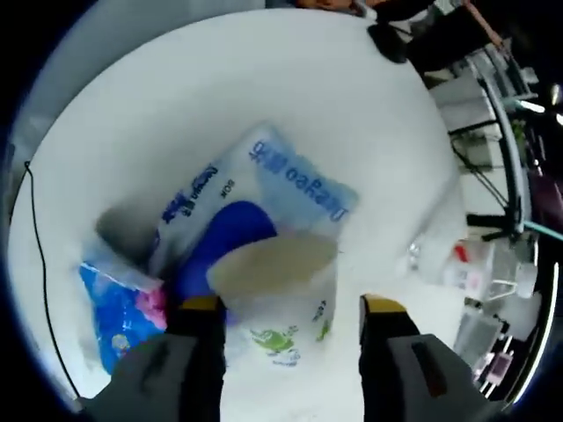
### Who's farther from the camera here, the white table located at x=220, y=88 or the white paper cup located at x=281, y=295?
white table

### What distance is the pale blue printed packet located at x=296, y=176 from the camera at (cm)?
14.0

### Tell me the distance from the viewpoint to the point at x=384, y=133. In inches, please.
7.2

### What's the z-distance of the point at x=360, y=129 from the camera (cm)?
17.2

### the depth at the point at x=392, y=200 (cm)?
18.8

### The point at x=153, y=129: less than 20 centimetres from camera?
Yes.

